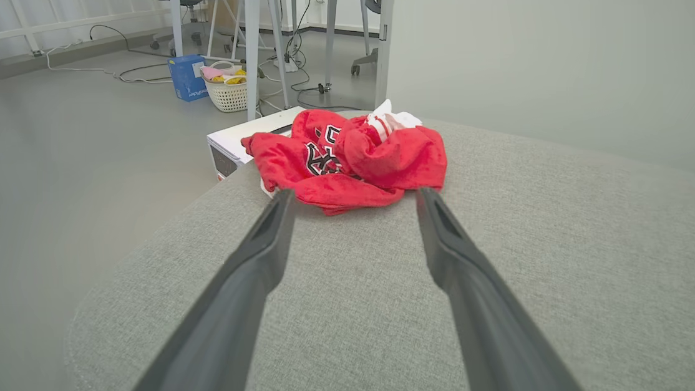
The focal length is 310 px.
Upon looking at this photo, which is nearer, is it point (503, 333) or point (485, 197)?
point (503, 333)

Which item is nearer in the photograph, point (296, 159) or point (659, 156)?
point (296, 159)

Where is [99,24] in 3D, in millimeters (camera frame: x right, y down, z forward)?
(-1836, -1268, 2082)

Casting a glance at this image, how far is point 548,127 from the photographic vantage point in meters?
0.623

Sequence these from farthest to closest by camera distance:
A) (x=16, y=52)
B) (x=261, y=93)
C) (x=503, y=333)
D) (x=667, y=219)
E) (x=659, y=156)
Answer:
(x=16, y=52), (x=261, y=93), (x=659, y=156), (x=667, y=219), (x=503, y=333)

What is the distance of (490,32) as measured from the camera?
0.577 meters

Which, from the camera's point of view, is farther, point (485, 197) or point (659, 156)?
point (659, 156)

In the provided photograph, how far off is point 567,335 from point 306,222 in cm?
21.5

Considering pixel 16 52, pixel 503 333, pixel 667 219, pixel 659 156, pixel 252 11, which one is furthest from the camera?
pixel 16 52

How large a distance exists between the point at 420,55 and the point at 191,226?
596mm

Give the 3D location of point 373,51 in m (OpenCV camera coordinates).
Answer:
(0.188, -1.044, 2.147)

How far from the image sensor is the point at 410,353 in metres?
0.201

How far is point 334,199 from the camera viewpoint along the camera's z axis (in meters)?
0.273

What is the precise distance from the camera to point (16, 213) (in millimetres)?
851

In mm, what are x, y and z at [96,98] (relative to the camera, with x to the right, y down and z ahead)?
(-1360, -526, 1559)

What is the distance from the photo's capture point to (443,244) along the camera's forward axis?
82 mm

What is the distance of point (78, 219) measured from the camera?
0.831m

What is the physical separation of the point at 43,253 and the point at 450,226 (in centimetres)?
104.1

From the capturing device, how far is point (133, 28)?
2.301 metres

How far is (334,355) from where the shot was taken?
0.203 metres

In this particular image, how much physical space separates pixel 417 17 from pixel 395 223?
0.540 m

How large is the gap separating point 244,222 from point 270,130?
62.4 cm

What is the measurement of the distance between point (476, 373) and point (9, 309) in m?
0.960
